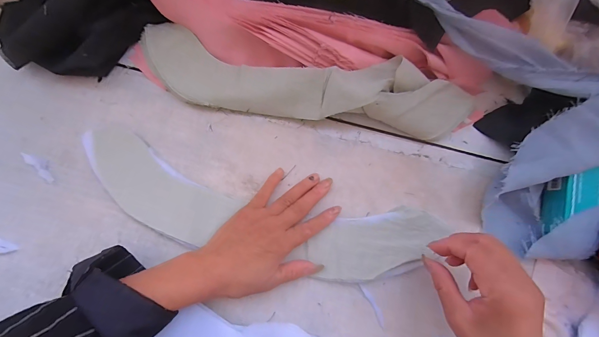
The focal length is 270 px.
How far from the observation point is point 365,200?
12.98 inches

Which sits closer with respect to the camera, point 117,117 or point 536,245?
point 536,245

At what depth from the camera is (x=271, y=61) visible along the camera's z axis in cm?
34.9

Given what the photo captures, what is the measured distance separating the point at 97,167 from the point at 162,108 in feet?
0.339

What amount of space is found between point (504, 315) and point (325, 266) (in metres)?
0.157

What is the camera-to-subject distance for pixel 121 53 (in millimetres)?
358

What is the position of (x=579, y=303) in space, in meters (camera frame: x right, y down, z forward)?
(0.304, 0.147, 0.297)

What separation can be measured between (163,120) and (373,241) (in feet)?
0.959

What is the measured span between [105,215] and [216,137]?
0.514 ft

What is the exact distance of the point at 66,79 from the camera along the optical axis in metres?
0.350

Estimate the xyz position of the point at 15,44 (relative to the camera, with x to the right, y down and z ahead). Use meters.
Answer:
(-0.341, -0.149, 0.329)

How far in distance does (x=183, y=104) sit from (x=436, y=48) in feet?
1.016

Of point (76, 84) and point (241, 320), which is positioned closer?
point (241, 320)

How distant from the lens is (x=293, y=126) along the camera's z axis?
1.147ft

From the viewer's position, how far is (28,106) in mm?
341

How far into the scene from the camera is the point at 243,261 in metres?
0.272

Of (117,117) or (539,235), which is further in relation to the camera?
(117,117)

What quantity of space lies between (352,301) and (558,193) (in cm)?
26.2

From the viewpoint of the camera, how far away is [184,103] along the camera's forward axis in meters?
0.346

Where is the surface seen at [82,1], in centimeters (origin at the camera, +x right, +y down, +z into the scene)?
(-24.5, -18.9, 31.0)

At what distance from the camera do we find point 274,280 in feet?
0.923
